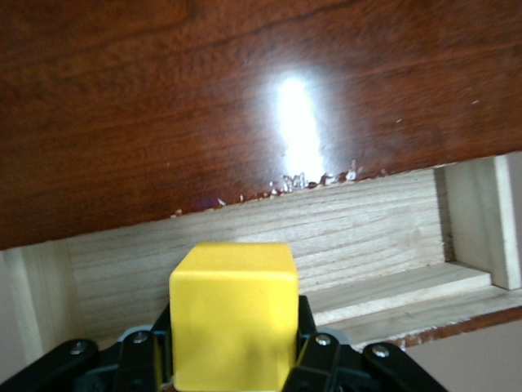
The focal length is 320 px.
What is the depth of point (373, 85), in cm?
16.2
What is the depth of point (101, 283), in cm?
23.0
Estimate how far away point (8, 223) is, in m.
0.14
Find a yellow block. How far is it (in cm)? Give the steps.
Location: (234, 291)
Endpoints: (171, 316), (297, 316)
Size in the image = 297 - 171 = 126 px
Actual size ≈ 4.9 cm
Distance from the camera = focal length · actual size / size in the image = 320 · 4.9 / 126 = 12.4 cm
